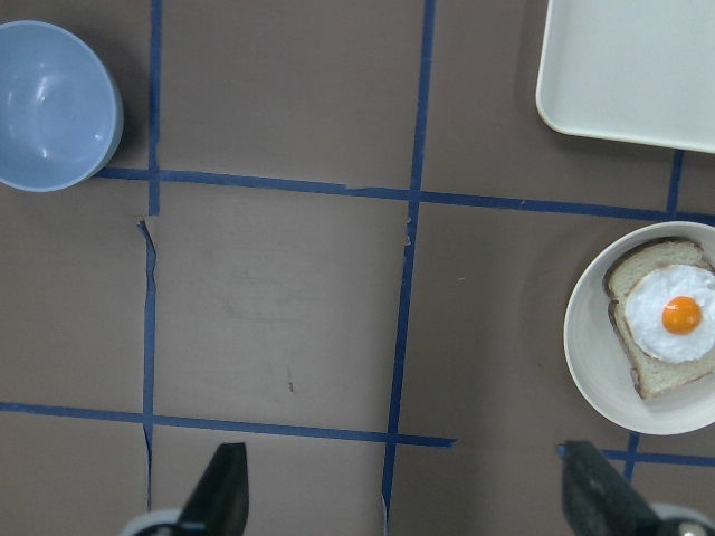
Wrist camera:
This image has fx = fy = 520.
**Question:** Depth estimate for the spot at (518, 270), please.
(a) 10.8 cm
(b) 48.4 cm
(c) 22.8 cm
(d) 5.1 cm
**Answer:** b

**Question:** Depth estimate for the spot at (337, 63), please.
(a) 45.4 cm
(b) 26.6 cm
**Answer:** a

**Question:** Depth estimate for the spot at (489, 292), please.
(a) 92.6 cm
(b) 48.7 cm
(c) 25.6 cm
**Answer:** b

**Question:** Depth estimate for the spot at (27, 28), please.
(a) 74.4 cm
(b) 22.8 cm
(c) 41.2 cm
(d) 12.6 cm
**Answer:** c

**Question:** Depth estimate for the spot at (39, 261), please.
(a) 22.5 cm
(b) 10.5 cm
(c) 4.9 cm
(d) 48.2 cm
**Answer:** d

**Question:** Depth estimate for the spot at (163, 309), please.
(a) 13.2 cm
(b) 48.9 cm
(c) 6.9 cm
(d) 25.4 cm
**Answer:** b

